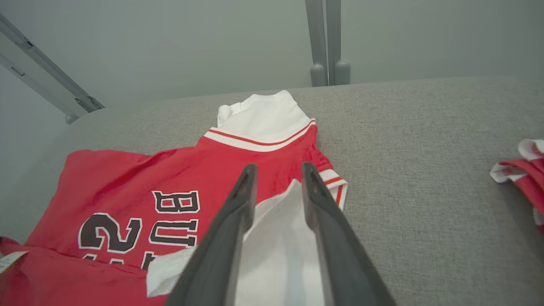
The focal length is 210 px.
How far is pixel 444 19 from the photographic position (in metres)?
0.432

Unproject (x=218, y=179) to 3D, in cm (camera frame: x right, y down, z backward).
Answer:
(-6.0, 3.2, -23.8)

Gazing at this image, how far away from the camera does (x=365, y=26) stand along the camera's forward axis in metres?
0.480

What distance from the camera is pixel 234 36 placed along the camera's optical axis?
22.13 inches

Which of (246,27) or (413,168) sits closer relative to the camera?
(413,168)

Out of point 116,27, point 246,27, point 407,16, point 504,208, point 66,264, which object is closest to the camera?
point 504,208

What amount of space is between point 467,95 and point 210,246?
0.336 m

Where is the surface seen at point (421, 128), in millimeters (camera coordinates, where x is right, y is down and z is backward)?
(168, -26, -230)

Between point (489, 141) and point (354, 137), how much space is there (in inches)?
5.14

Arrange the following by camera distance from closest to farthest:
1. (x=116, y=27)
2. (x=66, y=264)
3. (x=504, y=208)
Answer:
(x=504, y=208), (x=66, y=264), (x=116, y=27)

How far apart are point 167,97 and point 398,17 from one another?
77.8 cm

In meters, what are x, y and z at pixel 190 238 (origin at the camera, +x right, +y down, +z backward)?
(-0.081, 0.087, -0.209)

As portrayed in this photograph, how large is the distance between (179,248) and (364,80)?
0.606m

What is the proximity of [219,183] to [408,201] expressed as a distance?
188 millimetres

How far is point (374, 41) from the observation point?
0.503 metres

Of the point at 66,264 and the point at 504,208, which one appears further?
the point at 66,264

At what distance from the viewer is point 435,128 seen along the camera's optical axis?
0.743ft

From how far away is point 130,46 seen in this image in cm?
64.9

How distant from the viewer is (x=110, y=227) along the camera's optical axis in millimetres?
243

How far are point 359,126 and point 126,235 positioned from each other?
0.300m

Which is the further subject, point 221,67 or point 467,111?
point 221,67

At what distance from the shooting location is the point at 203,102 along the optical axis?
0.393m

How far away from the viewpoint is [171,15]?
0.547 meters
